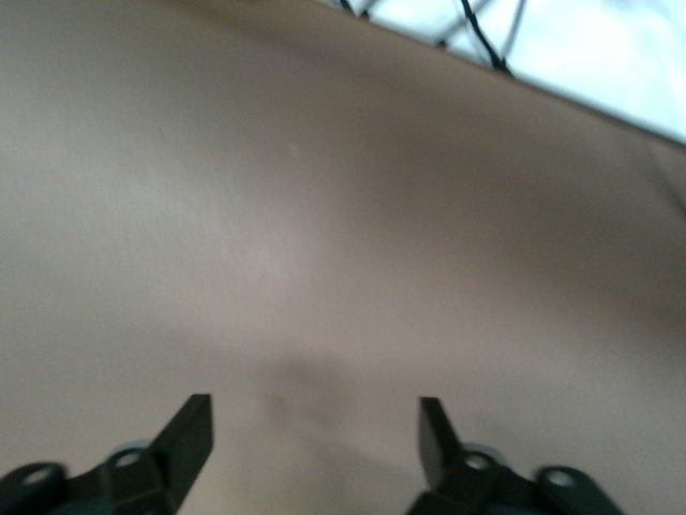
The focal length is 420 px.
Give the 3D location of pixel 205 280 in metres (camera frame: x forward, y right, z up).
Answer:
(0.216, -0.073, -0.011)

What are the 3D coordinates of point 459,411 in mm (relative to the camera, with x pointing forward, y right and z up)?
(210, 58, -77)

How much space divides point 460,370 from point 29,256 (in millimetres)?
233

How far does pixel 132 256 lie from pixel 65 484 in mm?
133

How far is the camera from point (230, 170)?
0.221 meters

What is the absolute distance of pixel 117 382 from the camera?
21.1 centimetres

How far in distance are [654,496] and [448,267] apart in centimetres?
15.3

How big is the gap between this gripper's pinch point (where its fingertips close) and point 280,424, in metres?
0.056

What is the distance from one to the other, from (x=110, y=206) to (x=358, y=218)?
0.132 metres

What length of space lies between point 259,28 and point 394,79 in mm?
80

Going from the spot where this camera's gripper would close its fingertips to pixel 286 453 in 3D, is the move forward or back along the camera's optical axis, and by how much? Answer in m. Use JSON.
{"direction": "forward", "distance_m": 0.044}

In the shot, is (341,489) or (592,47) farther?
(592,47)

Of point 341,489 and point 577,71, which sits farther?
point 577,71

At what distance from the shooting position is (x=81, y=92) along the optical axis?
0.224 m

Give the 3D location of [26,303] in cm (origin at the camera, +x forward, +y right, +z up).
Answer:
(21.4, -16.7, -2.3)

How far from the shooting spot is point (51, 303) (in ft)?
0.704

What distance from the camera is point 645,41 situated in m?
0.227

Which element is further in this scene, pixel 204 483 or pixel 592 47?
pixel 592 47

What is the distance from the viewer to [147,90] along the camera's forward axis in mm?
225

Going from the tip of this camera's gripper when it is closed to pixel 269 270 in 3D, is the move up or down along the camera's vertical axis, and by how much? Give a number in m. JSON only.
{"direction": "up", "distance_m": 0.054}

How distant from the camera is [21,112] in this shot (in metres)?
0.224

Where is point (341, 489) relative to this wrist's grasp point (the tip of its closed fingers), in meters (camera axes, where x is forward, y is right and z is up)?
(0.042, 0.009, -0.056)

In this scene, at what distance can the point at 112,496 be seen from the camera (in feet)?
0.308

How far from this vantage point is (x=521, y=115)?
22.4 cm
